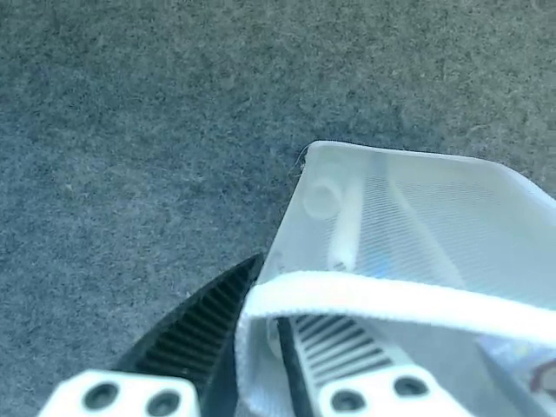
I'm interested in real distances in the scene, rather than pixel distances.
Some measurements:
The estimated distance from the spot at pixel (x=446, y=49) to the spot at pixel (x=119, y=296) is 26.0 cm.
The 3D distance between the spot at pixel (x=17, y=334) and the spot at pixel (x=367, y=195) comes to 23.2 cm.
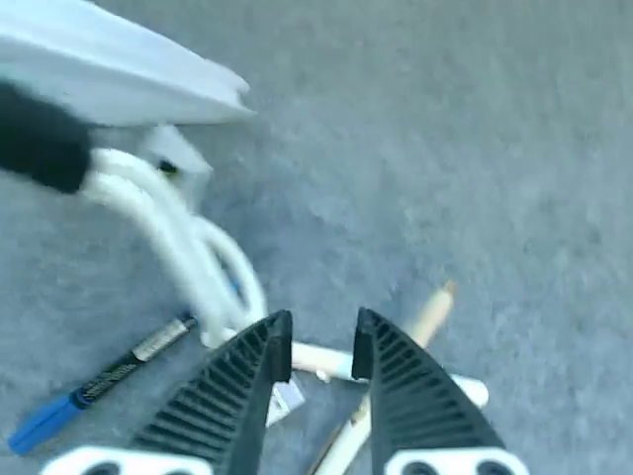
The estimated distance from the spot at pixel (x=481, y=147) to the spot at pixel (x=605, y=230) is 7.4 cm.
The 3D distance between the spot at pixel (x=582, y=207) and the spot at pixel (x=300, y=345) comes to 15.9 cm.
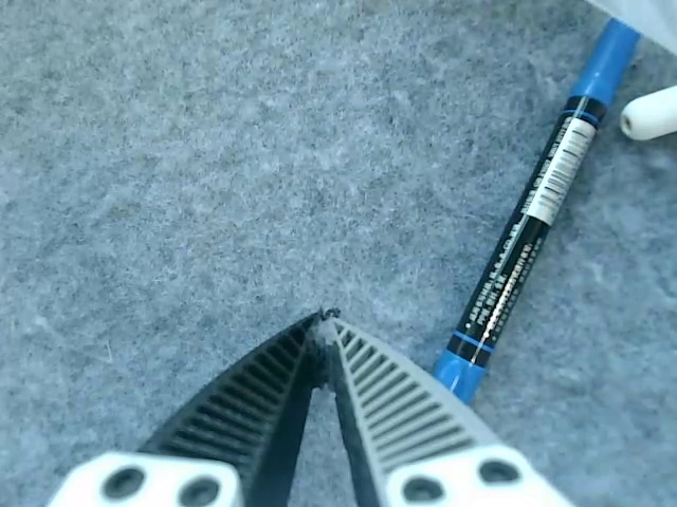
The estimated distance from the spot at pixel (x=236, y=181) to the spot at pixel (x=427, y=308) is 7.2 cm.
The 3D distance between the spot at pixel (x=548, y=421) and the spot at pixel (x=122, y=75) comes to 17.2 cm.
